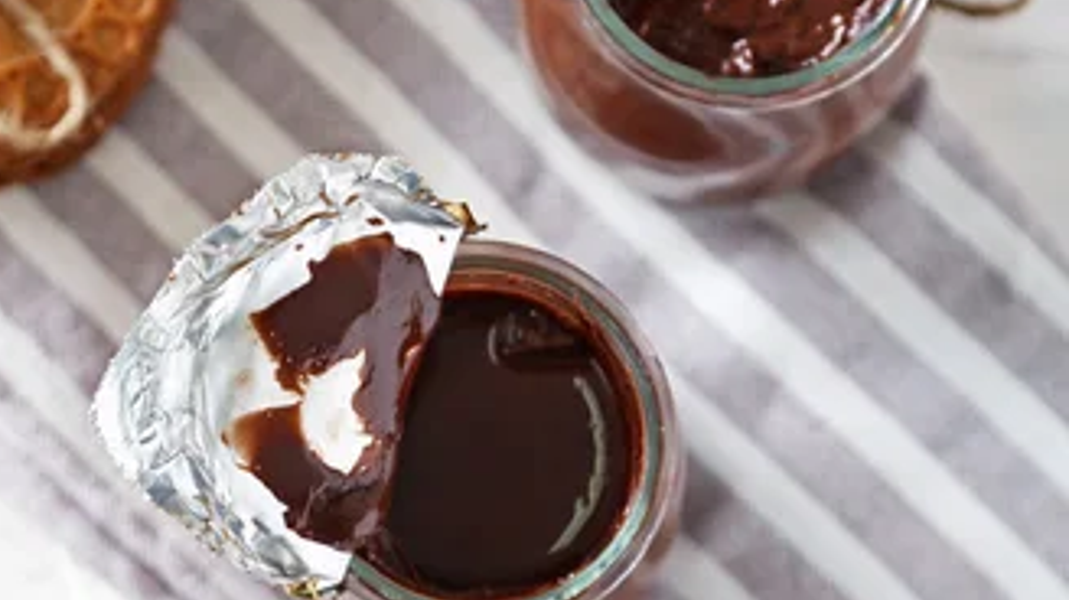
For my lab report, what is the width of the silver foil wrapper?
Answer:
around 67 mm
In three-dimensional space, how far apart are the glass jar at (669, 92) and the chocolate dessert in jar at (402, 422)?
Answer:
around 76 mm
Depth reading at the silver foil wrapper?
Answer:
around 551 mm
Checking: how far is the glass jar at (669, 92) from my camera right now?
Answer:
around 584 mm
